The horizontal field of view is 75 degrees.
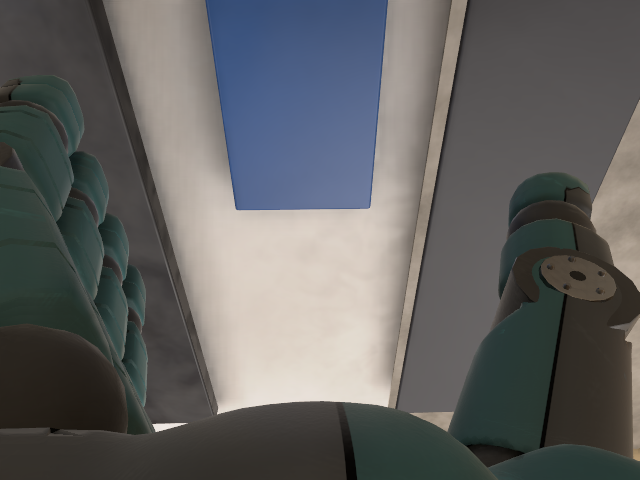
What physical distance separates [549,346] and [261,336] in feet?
1.08

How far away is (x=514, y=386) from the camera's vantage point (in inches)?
3.41

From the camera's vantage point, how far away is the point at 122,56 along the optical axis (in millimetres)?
244

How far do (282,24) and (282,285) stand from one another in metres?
0.21

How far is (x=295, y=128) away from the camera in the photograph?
9.50 inches

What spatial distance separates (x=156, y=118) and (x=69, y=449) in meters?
0.26

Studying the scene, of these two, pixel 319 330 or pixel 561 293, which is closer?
pixel 561 293

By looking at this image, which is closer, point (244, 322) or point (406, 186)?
point (406, 186)

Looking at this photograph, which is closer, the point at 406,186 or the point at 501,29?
the point at 501,29

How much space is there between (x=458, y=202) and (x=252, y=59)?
0.518 feet

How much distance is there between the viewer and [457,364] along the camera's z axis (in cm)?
38.4

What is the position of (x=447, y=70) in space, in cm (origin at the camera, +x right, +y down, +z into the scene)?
(30.2, -40.1, 98.0)

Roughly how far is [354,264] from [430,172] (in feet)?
2.85

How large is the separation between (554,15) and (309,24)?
0.411ft

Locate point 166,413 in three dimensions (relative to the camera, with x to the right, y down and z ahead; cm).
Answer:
(-15.9, 18.0, 43.0)

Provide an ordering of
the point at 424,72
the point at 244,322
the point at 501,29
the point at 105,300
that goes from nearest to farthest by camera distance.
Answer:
the point at 105,300, the point at 501,29, the point at 424,72, the point at 244,322

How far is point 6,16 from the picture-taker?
21.0cm

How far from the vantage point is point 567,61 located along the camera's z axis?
0.23 metres

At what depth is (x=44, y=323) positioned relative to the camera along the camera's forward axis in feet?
0.18

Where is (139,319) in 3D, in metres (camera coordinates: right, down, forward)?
(-0.077, 0.034, 0.178)

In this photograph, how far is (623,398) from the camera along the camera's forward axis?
3.45 inches

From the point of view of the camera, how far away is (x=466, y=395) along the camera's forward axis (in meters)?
0.10

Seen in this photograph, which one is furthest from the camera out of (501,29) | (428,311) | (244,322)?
(244,322)
